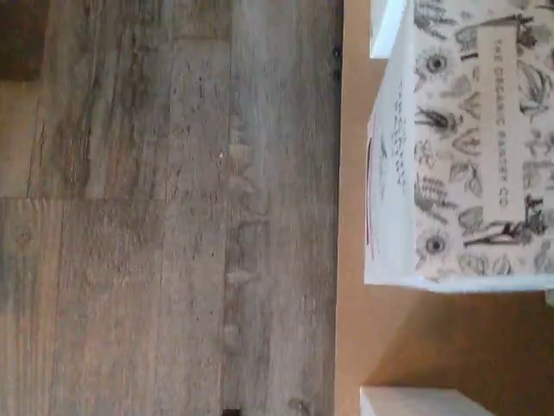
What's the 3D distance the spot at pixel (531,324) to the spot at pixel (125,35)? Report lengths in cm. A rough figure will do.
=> Around 42 centimetres
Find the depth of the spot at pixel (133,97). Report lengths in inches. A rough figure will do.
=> Around 19 inches
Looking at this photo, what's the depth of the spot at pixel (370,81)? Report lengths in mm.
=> Around 397 millimetres
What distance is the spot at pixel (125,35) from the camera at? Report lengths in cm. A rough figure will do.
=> Around 48 centimetres
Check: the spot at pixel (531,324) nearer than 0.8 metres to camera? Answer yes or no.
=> Yes
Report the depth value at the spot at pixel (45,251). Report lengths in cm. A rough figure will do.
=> Around 46 centimetres
